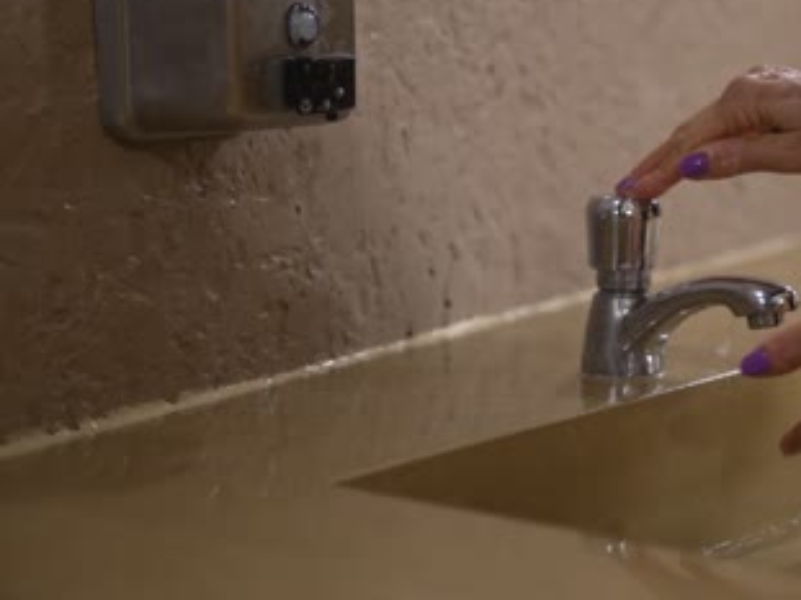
Prompt: Distance of the faucet spout at x=660, y=312 from the lens (metres)?
Response: Estimated at 1.57 m.

Prompt: What depth does the camera see the point at x=603, y=119 at (metres)?
Response: It's about 1.81 m away.

Prompt: Estimate the camera's range to the point at x=109, y=99. (in metres)
Response: I'd say 1.42 m.

Prompt: What's the as-the-crow-flies distance from the point at x=109, y=99 to the faucet spout at x=660, y=312 (metres)?
Response: 0.35 m

Prompt: What distance is the point at x=503, y=168 from the camera at (metres)?
Response: Around 1.71 m.

Prompt: I'd like the distance from the camera to the point at x=418, y=217. (in metres)
Response: Depth: 1.64 m.

